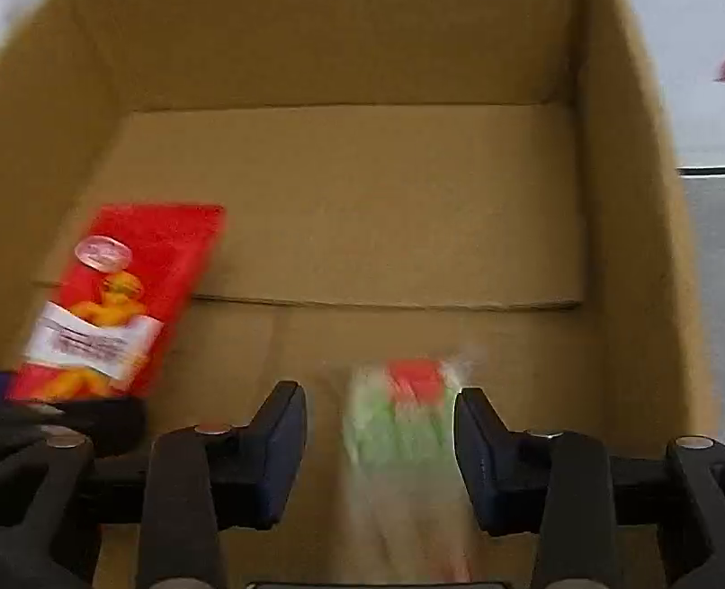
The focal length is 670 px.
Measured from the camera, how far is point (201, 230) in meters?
0.242

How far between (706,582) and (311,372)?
0.713 feet

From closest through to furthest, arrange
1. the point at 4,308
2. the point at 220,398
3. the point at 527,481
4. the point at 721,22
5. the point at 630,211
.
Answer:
the point at 527,481, the point at 630,211, the point at 220,398, the point at 4,308, the point at 721,22

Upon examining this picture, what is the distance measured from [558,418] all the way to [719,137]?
0.212 m

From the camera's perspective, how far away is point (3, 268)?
0.962 feet

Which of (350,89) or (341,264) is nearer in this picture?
(341,264)

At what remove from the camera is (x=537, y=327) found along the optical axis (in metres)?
0.259

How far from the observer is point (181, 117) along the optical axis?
374mm

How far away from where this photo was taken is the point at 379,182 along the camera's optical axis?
320 mm

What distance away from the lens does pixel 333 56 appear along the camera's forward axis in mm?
332

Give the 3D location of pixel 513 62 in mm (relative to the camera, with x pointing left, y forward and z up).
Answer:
(-74, 314, 114)

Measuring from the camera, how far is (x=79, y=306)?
0.747 feet

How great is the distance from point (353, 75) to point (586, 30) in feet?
0.402

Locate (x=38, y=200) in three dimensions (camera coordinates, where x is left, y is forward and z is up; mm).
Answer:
(167, 317, 46)

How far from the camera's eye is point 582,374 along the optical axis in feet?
0.794

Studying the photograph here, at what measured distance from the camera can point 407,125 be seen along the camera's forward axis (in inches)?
13.34

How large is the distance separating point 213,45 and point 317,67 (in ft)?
0.192

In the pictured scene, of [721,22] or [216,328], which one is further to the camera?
[721,22]

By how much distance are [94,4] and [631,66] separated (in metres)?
0.278

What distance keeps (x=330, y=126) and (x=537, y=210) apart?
0.122 m

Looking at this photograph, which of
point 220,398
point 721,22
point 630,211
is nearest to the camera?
point 630,211

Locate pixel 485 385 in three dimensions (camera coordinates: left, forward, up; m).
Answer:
(-0.046, 0.250, -0.034)

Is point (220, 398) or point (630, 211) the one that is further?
point (220, 398)
